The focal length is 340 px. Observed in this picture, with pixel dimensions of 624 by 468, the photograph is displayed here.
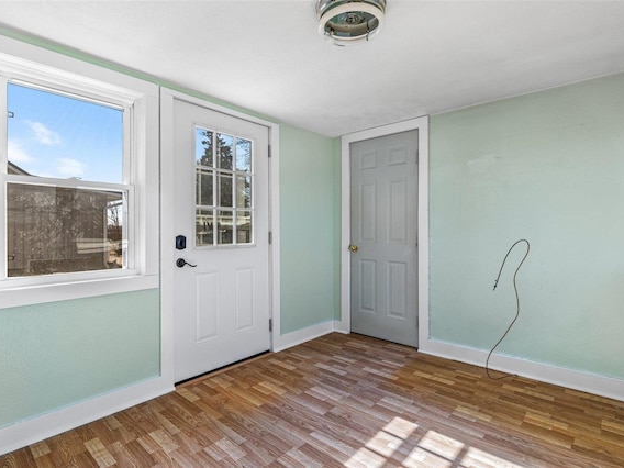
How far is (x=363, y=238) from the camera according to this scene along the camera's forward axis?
152 inches

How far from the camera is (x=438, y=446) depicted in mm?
1923

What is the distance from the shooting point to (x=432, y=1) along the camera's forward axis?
5.47ft

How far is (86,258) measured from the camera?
87.3 inches

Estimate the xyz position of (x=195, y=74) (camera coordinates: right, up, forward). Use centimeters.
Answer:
(-84, 114, 240)

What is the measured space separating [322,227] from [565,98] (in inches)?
96.7

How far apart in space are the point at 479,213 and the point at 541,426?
1661 mm

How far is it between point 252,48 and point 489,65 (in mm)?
1587

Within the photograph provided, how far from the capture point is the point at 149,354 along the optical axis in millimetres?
2438

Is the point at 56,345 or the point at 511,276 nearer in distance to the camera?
the point at 56,345

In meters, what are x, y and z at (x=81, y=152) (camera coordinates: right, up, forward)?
(-1.51, 0.54, 2.19)

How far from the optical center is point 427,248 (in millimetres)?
3350

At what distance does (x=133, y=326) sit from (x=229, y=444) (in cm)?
104

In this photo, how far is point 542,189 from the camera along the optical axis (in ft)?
9.05

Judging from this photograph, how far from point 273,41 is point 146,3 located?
67cm

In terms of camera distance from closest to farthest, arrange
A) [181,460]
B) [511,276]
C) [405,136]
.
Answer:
[181,460]
[511,276]
[405,136]

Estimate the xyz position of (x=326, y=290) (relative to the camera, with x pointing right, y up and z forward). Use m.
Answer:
(0.17, -0.67, 4.06)

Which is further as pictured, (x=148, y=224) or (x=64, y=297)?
(x=148, y=224)

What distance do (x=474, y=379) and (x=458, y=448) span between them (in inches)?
39.1

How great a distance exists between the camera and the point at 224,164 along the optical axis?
299cm

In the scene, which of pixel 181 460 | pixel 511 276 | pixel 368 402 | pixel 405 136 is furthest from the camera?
pixel 405 136

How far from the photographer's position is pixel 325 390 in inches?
101

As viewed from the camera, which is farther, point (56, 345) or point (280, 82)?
point (280, 82)
